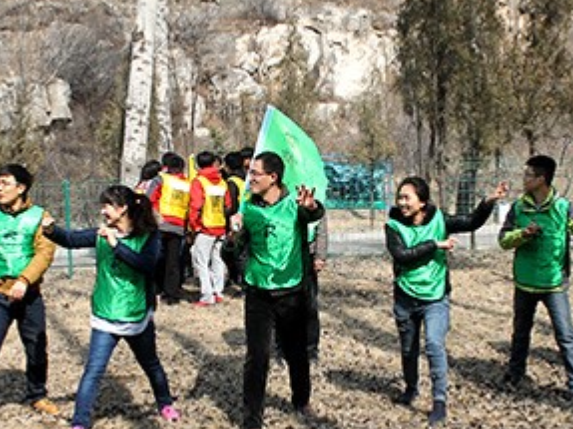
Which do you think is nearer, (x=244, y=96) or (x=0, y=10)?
(x=244, y=96)

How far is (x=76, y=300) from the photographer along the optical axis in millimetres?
11934

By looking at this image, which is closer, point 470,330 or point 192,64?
point 470,330

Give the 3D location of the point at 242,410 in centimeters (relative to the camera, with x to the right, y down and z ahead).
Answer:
(-30, 136, 630)

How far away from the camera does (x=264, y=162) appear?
18.7 feet

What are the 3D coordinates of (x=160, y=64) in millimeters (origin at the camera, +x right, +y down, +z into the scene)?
(-2047, -2438, 14903)

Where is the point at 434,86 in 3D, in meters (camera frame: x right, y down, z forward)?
(2.46, -2.12, 15.11)

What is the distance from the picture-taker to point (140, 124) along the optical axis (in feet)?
39.2

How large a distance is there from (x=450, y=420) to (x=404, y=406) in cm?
46

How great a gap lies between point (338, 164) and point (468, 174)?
8729mm

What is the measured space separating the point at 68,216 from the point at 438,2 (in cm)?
691

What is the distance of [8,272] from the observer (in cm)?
620

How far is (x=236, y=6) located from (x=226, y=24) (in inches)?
55.6

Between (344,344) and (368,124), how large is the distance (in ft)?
57.7

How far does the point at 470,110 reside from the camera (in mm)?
15097

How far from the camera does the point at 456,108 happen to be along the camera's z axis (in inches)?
595

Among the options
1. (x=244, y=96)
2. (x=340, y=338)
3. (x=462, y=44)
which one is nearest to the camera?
(x=340, y=338)

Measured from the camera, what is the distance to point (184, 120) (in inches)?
1093

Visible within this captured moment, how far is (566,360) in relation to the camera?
655 cm

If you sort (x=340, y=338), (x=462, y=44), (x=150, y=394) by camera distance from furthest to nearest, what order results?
(x=462, y=44) > (x=340, y=338) > (x=150, y=394)

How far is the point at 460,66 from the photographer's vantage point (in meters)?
14.9

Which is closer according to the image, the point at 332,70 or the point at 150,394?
the point at 150,394

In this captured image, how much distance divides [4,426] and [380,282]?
23.7 feet
